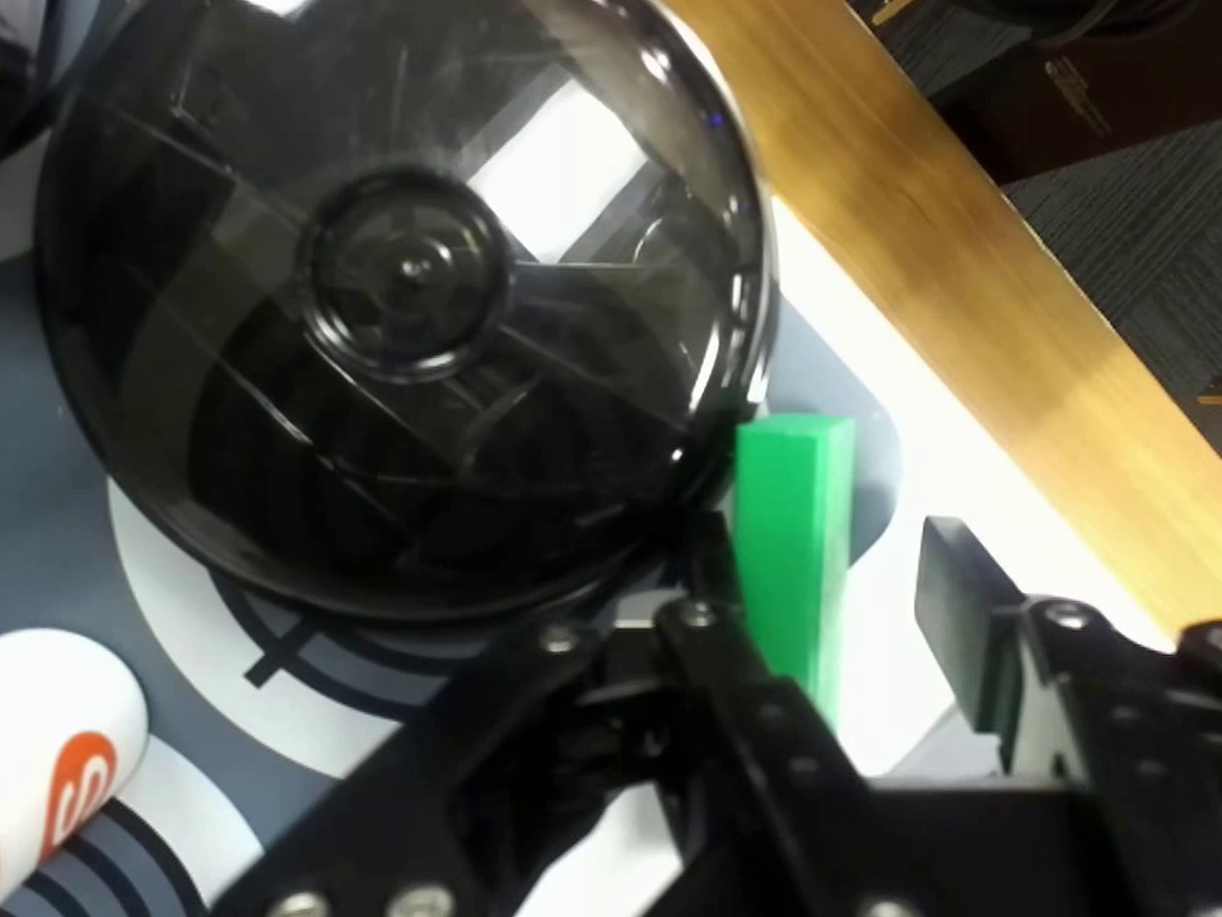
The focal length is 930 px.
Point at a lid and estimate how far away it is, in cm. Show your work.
Position in the image: (404, 233)
Opposite edges: (43, 310), (770, 310)
Size in the image = 770 - 43 = 727 px
Actual size ≈ 11.6 cm
Depth = focal length × actual size / size in the image = 930 × 11.6 / 727 = 14.8 cm
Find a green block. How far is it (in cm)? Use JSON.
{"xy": [794, 447], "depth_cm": 14.6}
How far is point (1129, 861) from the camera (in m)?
0.076
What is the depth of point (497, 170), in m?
0.148
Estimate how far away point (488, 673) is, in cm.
11.3
